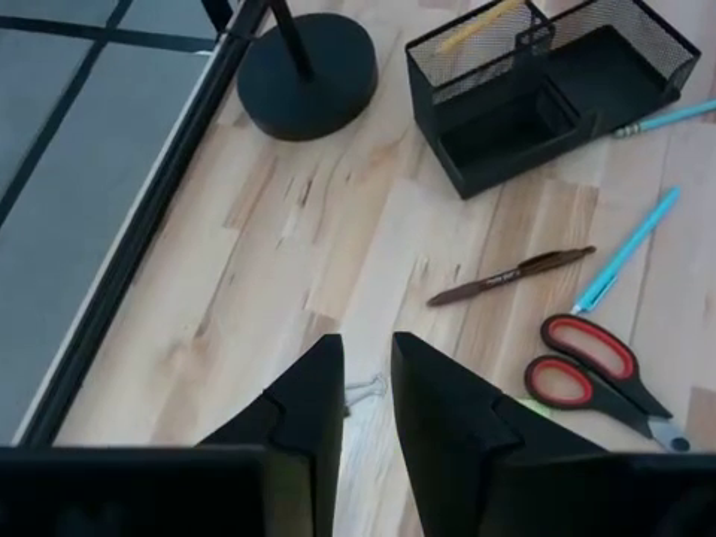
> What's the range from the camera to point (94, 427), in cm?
43.2cm
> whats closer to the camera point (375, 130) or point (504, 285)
point (504, 285)
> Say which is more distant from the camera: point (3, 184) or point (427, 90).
point (3, 184)
